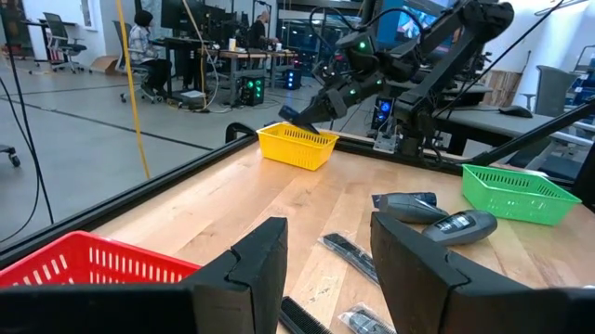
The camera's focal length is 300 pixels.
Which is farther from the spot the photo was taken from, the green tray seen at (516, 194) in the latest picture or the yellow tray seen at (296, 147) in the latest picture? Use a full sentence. Between the green tray seen at (516, 194) in the latest picture and the yellow tray seen at (296, 147) in the latest picture, the one lying at greater depth is the yellow tray.
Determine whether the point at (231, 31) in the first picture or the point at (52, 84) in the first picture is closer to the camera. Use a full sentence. Comparing how far the point at (231, 31) in the first picture and the point at (52, 84) in the first picture are from the camera, the nearer is the point at (231, 31) in the first picture.
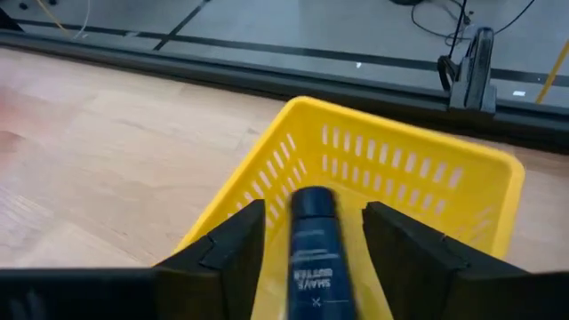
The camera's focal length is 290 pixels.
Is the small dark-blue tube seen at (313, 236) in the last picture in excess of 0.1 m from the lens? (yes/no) Yes.
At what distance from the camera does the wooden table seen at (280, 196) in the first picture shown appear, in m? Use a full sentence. From where the picture was taken, the wooden table seen at (280, 196) in the first picture shown is about 0.5 m away.
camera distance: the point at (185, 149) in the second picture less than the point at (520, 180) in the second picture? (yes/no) No.
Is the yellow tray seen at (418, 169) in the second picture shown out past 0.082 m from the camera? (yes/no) Yes.
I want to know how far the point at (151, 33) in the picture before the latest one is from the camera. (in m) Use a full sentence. The estimated depth of the point at (151, 33) in the picture before the latest one from the camera is 3.5 m.
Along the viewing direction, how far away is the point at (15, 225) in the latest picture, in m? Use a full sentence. The estimated depth of the point at (15, 225) in the latest picture from the camera is 0.2 m.
